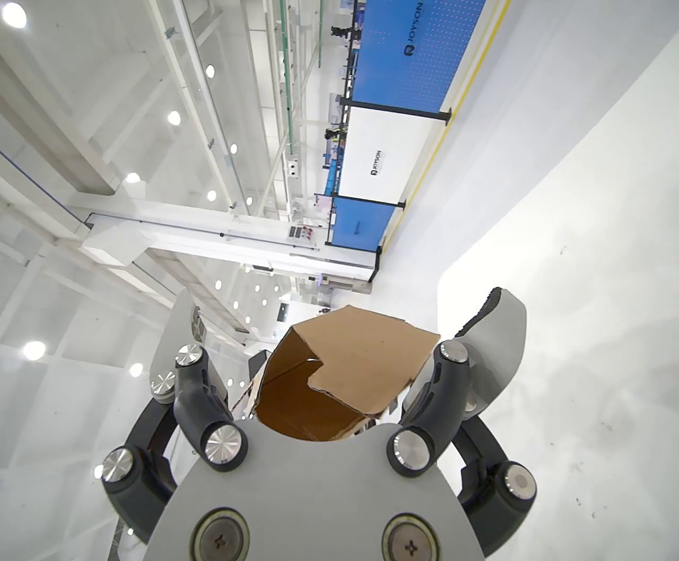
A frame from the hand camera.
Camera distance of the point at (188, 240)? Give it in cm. ~336.8 cm
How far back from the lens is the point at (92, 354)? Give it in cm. ~327.0 cm
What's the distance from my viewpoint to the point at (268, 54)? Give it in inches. ~151.1 in
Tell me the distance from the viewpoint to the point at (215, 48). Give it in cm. ~349.7 cm
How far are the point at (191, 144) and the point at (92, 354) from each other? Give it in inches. ~127.3 in
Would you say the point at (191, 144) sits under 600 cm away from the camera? Yep
